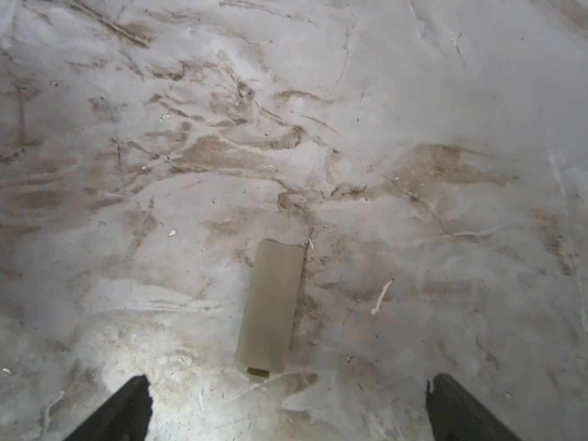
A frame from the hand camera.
Tell me how far into the scene the point at (0, 16) sits, measured from the camera. Use centimetres.
=> 17.1 cm.
Tell me the distance from the camera to the point at (41, 202). Use centimetres.
=> 15.9 cm.
Depth reading at the point at (91, 58)? Use centimetres.
=> 16.9 cm.
If I drew a straight line from the point at (41, 202) to the point at (552, 125), how long would it be? Use centimetres.
=> 27.4 cm.
Where along the depth axis is the point at (41, 344), counting from the camera? Use centimetres.
=> 15.1 cm.
Would you say the point at (364, 258) sits under 8.7 cm away from the camera? True or false?
=> False.
